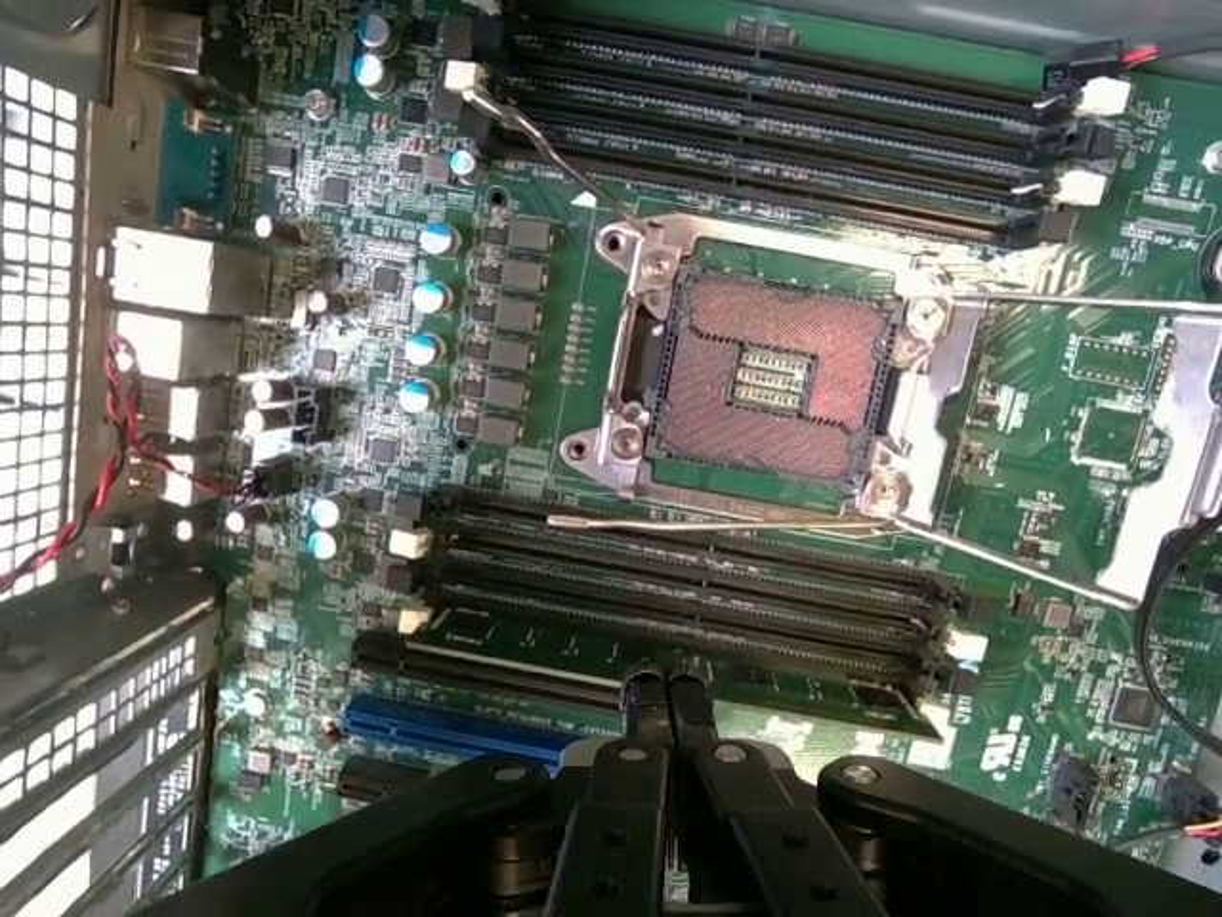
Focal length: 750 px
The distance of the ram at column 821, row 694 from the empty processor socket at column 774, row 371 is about 0.085 m.
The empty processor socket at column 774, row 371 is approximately 0.058 m in width.
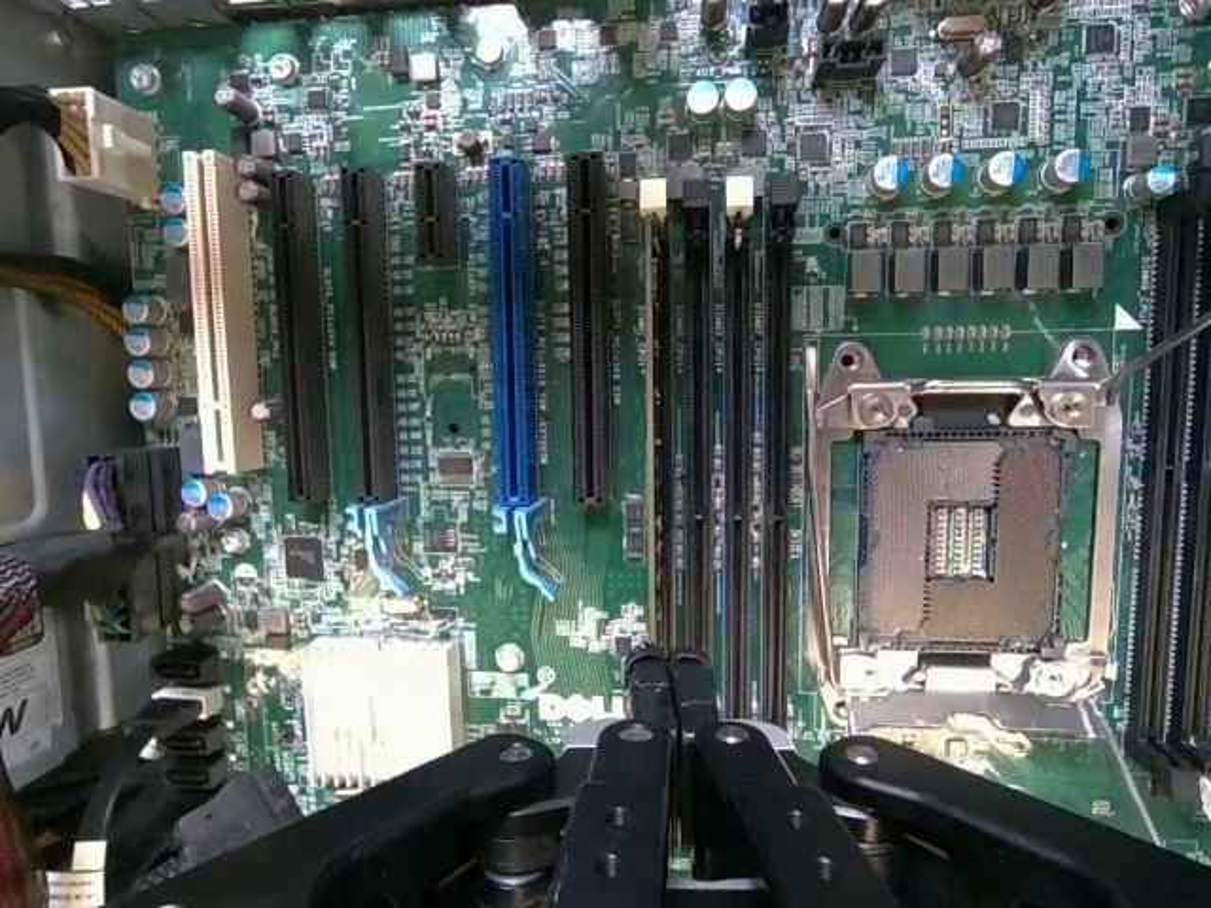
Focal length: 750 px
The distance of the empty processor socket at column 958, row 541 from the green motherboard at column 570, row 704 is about 0.114 m.
